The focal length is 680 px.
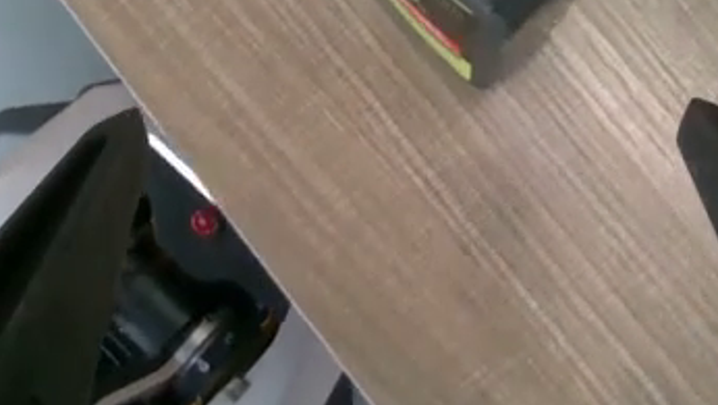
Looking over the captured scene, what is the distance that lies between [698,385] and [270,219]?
15.9 cm

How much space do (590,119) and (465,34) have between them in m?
0.086

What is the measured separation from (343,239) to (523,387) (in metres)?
0.082

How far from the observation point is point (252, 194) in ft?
0.819

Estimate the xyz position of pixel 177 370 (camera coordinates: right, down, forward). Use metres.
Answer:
(-0.226, 0.208, 0.857)

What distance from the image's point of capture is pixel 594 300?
238mm

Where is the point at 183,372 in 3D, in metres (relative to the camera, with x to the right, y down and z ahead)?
(-0.220, 0.213, 0.866)

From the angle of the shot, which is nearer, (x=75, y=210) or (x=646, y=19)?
(x=75, y=210)

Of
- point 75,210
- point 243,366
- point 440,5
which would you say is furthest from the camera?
point 243,366

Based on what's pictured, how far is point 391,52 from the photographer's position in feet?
0.785

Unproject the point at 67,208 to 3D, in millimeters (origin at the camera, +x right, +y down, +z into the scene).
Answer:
(-41, 1, 95)

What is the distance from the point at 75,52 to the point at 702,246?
102.9 centimetres

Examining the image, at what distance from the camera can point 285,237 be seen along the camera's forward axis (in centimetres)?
25.0

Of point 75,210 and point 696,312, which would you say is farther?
point 696,312

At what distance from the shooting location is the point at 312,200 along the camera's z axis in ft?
0.812

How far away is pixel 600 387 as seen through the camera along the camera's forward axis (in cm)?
24.0

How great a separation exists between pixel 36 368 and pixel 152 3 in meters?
0.196

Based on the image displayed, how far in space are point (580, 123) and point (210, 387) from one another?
0.733 m

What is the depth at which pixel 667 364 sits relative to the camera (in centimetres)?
23.7

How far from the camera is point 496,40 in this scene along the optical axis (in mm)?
156

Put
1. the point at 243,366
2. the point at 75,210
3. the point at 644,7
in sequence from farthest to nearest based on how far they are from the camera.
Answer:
the point at 243,366 → the point at 644,7 → the point at 75,210

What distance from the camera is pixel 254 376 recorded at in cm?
83.4

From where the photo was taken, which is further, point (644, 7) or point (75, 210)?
point (644, 7)
